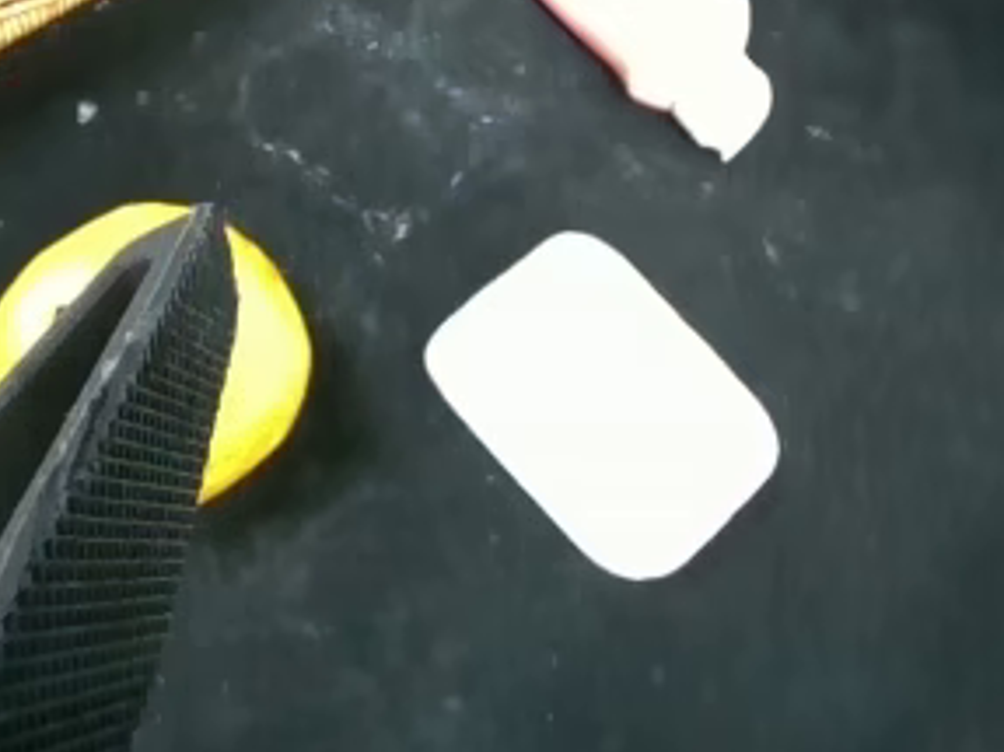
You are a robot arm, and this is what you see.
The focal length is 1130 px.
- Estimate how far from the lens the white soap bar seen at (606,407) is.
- I'd estimate 29.5cm.
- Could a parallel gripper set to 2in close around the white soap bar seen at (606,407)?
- Nope.
